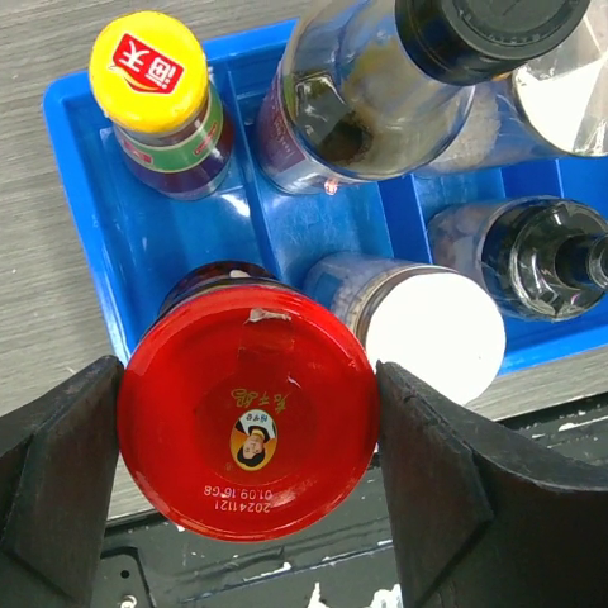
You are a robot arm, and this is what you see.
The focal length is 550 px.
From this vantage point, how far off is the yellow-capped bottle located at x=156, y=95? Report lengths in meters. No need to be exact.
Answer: 0.15
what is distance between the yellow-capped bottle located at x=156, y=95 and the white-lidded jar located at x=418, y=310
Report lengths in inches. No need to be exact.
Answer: 5
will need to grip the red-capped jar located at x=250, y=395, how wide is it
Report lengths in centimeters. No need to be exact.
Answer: 6
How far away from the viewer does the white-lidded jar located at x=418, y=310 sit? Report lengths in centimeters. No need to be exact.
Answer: 21
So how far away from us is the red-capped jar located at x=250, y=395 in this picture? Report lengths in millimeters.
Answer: 133
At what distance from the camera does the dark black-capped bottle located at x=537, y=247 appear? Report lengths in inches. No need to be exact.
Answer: 10
